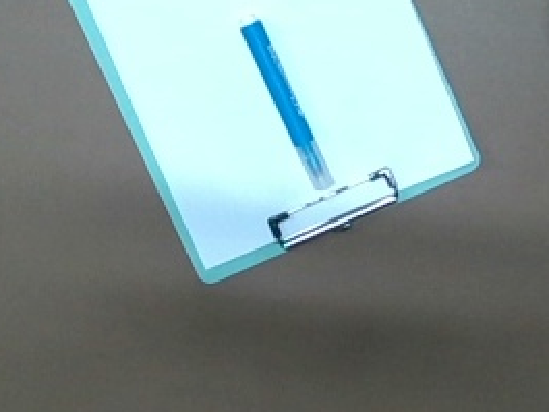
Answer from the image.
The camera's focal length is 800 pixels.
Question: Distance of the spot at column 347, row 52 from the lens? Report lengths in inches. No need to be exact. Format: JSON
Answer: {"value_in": 22}

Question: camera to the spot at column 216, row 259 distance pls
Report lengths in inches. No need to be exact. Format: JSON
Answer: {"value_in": 23}

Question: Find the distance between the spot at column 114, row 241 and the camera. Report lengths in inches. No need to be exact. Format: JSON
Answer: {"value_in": 24}

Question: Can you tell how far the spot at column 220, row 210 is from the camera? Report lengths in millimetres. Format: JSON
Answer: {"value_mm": 588}

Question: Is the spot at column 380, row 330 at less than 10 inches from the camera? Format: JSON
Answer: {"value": false}

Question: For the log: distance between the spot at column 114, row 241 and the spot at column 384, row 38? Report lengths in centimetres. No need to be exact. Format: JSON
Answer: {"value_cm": 25}

